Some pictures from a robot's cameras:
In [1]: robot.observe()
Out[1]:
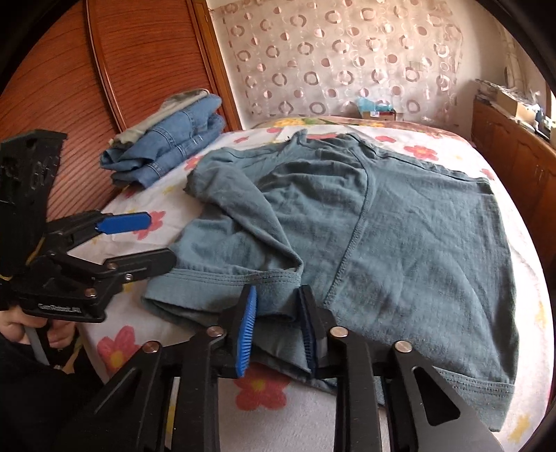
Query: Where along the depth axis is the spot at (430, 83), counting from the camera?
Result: Close to 1.30 m.
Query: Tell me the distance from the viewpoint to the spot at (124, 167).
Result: The camera is 0.35 m from the spot at (124, 167).
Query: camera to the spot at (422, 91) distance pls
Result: It's about 1.40 m away.
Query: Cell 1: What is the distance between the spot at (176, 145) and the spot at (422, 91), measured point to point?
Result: Roughly 2.23 m in a straight line.
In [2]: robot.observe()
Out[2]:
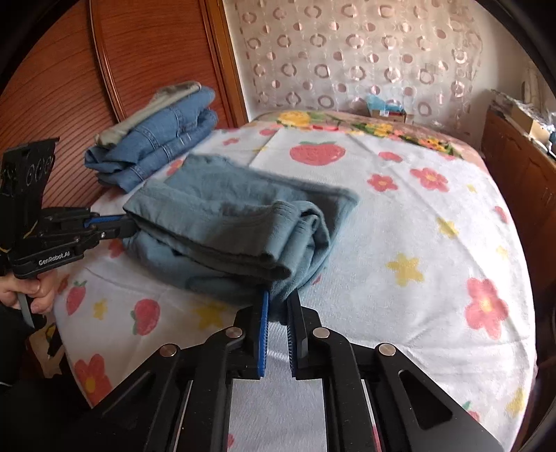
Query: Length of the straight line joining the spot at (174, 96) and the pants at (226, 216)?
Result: roughly 0.36 m
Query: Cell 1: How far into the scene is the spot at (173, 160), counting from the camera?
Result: The spot at (173, 160) sits about 0.38 m away.
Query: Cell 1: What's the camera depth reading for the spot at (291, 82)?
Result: About 1.90 m from the camera.
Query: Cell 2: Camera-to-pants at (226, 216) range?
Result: Roughly 0.17 m from the viewpoint.
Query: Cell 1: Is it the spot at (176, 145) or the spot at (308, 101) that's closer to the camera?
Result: Pretty sure it's the spot at (176, 145).
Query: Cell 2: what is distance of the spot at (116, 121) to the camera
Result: The spot at (116, 121) sits about 0.69 m away.
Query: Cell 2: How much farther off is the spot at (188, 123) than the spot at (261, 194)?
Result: That's about 0.15 m.
